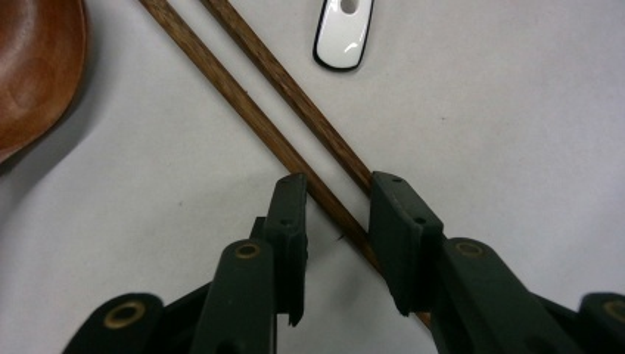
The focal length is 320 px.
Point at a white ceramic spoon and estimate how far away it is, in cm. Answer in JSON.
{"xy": [344, 34], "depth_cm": 10.7}
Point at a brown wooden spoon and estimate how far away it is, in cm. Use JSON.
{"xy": [33, 67], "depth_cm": 9.8}
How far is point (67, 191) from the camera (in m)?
0.104
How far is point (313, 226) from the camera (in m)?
0.111
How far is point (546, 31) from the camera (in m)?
0.124
